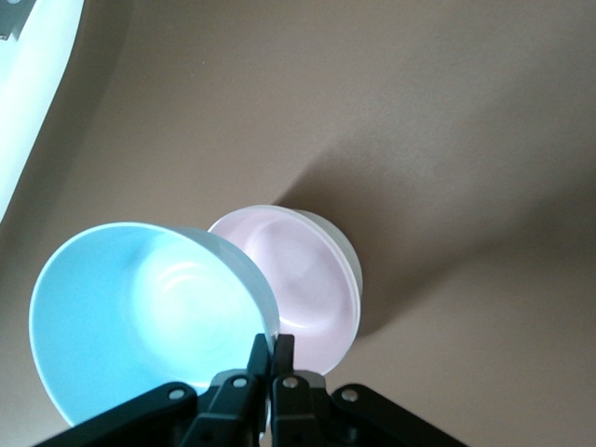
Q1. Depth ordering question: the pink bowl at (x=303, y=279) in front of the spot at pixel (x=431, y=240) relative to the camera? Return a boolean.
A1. False

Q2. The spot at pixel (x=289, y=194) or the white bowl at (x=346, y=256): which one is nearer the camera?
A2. Closer: the white bowl at (x=346, y=256)

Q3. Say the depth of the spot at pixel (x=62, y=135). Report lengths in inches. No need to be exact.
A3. The depth is 15 in.

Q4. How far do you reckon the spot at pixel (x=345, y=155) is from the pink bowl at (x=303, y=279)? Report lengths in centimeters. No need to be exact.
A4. 10 cm

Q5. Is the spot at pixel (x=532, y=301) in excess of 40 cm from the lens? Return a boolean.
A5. False

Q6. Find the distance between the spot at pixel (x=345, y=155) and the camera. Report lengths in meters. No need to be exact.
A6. Estimated at 0.25 m.

